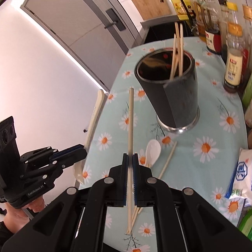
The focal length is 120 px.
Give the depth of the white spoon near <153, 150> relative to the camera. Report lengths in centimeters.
It's 27.9 cm away.

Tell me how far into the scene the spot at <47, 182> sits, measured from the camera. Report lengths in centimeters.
The spot at <47, 182> sits about 10.8 cm away.

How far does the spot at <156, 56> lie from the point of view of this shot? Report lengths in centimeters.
About 20.7 cm from the camera.

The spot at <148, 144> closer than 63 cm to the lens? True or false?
true

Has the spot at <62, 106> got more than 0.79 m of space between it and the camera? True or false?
true

